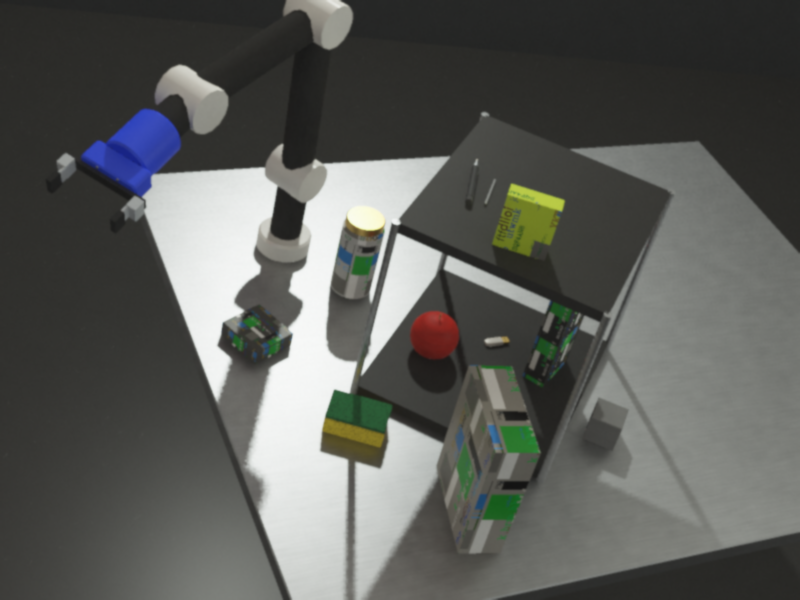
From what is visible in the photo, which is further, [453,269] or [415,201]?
[453,269]

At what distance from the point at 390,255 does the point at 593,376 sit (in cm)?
49.3

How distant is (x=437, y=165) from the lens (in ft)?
8.075

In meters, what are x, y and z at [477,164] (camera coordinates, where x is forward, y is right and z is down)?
(1.869, 0.113, -0.197)

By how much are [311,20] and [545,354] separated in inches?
24.20

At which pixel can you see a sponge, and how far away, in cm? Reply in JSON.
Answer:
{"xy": [356, 418], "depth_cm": 185.7}

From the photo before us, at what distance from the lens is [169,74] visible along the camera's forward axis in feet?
5.863

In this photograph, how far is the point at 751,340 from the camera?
2245 millimetres

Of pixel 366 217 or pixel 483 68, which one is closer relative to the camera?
pixel 366 217

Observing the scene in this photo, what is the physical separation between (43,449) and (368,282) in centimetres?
99.3

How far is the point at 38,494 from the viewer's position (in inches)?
103.05

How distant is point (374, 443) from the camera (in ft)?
6.124

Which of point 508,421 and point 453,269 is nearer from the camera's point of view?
point 508,421

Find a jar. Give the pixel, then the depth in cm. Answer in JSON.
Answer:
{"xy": [358, 252], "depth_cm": 204.1}

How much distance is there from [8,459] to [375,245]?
3.552 ft

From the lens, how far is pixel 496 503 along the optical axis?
66.60 inches

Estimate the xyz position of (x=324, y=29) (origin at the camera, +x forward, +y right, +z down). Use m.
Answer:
(1.846, -0.109, -0.389)

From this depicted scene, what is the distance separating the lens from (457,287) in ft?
7.095

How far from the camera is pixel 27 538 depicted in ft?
8.305
